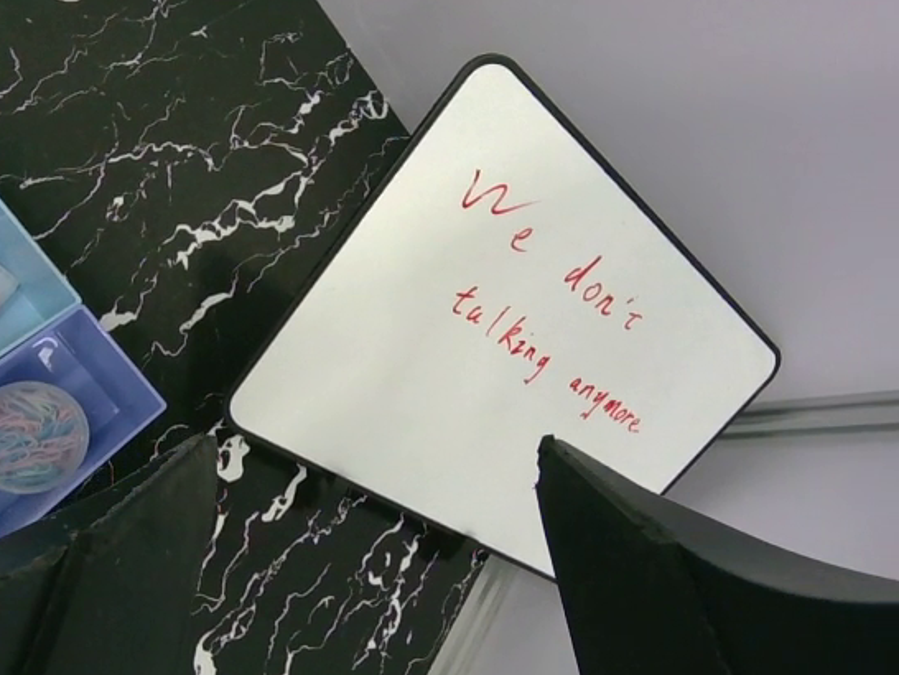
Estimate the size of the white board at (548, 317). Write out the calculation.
Real span ≈ 29.2 cm
Edges: (411, 510), (635, 198)
Span in pixels = √((635 - 411)² + (510 - 198)²) = 384 px
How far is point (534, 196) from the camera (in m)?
0.43
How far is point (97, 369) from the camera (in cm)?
39.6
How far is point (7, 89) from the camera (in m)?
0.41
